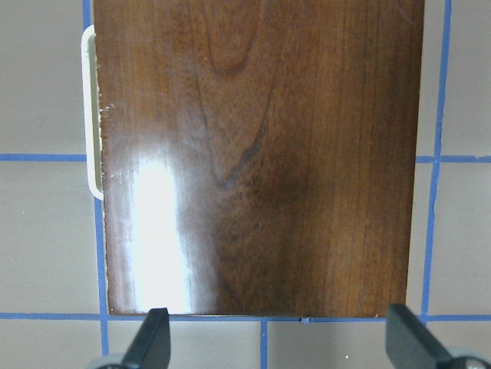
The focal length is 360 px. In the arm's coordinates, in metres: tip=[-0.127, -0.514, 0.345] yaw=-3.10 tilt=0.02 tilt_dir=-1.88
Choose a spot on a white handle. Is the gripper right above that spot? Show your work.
White handle: pixel (89, 80)
Spot straight below the gripper: (262, 238)
Error right in the picture ≈ -0.171 m
Error up in the picture ≈ 0.149 m
Picture right, in the arm's axes = (cos(yaw), sin(yaw)) = (cos(-3.10), sin(-3.10)) = (-0.999, -0.042)
Picture up, in the arm's axes = (-sin(yaw), cos(yaw)) = (0.042, -0.999)
Move = error right * picture right + error up * picture up = -0.171 * (-0.999, -0.042) + 0.149 * (0.042, -0.999) = (0.177, -0.142) m
New position = tip + move = (-0.127, -0.514) + (0.177, -0.142) = (0.050, -0.656) m
Length of the move = sqrt(0.177^2 + (-0.142)^2) = 0.227 m
Lined up (within 0.02 m)? 0.227 >= 0.02, so no
